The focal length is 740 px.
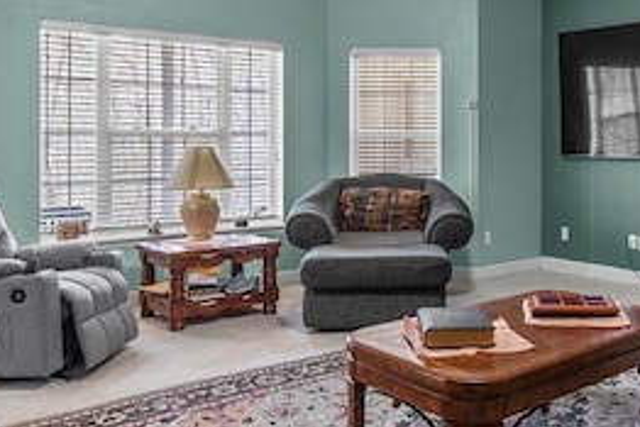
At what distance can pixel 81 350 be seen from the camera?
12.4ft

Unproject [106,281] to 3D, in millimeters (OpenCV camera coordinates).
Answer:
(-1034, 327, 4109)

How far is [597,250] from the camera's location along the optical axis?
582 centimetres

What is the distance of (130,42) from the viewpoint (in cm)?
537

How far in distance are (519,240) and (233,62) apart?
108 inches

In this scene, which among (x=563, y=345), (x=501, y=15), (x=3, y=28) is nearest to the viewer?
(x=563, y=345)

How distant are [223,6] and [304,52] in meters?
0.72

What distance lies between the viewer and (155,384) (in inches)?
145

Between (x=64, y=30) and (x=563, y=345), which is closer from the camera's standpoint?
(x=563, y=345)

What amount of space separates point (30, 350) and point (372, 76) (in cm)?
330

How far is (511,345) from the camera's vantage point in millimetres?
2481

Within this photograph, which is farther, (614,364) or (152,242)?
(152,242)

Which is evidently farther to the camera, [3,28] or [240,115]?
[240,115]

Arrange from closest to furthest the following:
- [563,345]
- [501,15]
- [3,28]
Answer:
1. [563,345]
2. [3,28]
3. [501,15]

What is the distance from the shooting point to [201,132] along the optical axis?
5.71 meters

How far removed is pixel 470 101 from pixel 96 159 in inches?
107

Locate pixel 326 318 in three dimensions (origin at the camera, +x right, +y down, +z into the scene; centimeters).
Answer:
(7, 60, 446)

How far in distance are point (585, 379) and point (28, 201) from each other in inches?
151

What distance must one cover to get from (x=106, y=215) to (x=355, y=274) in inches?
77.8

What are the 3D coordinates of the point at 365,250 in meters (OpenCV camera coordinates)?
(0.30, 0.22, 4.63)

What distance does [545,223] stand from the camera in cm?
628

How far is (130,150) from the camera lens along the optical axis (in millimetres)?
5490

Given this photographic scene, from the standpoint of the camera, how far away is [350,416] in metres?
2.68
